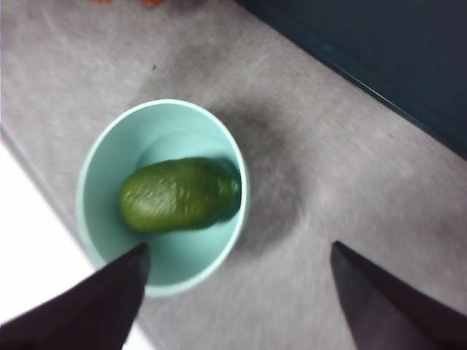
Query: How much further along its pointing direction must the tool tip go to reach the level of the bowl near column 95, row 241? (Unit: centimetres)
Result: 7.9
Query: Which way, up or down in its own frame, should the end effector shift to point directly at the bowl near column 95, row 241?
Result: down
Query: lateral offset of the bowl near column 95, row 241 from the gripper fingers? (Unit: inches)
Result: left by 3.7
